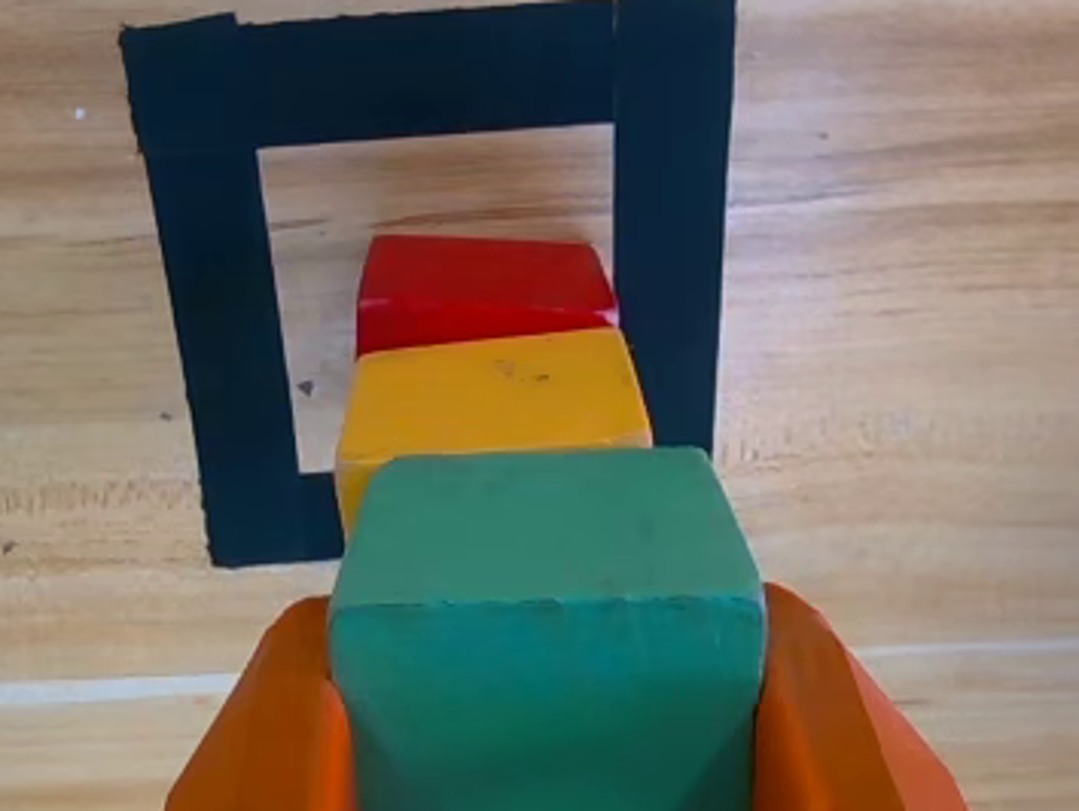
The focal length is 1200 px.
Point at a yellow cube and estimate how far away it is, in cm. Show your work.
Pixel: (537, 391)
Edge pixels: (338, 449), (631, 365)
Size in pixels = sqrt((631 - 338)**2 + (449 - 365)**2) = 305 px
True size ~ 4.1 cm
Depth = focal length * true size / size in pixels = 1200 * 4.1 / 305 = 16.1 cm
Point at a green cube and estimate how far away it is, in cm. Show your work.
Pixel: (544, 611)
Edge pixels: (347, 700), (758, 686)
Size in pixels = sqrt((758 - 347)**2 + (700 - 686)**2) = 411 px
True size ~ 3.9 cm
Depth = focal length * true size / size in pixels = 1200 * 3.9 / 411 = 11.4 cm
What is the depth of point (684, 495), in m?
0.12
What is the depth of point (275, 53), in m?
0.20
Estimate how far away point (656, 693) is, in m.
0.11
